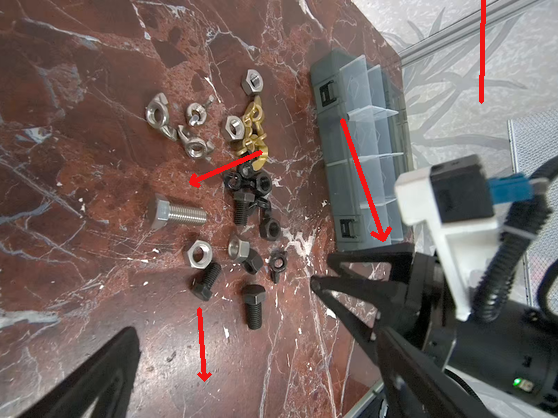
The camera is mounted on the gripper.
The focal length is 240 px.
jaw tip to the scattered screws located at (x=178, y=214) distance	13 centimeters
